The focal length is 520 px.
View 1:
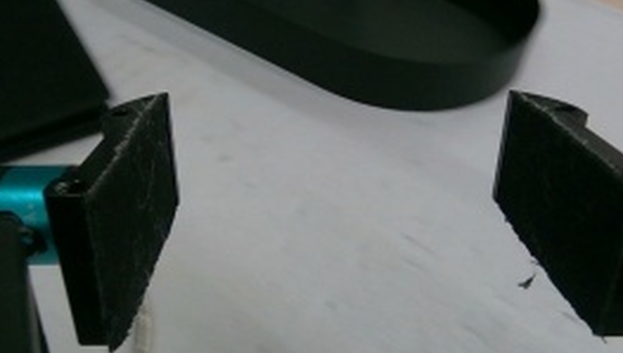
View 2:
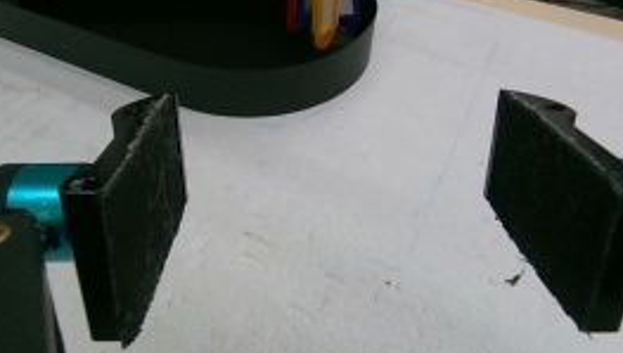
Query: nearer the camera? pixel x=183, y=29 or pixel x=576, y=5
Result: Pixel x=183, y=29 is nearer the lens.
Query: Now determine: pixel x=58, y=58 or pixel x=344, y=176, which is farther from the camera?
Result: Pixel x=58, y=58, I'd say.
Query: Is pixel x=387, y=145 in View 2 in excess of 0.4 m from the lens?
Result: no
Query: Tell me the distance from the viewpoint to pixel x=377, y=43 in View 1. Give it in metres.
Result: The camera is 0.296 m from pixel x=377, y=43 in View 1.
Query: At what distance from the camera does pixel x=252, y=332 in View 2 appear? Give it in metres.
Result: The camera is 0.186 m from pixel x=252, y=332 in View 2.
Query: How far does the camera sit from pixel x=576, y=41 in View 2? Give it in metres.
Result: Close to 0.347 m.
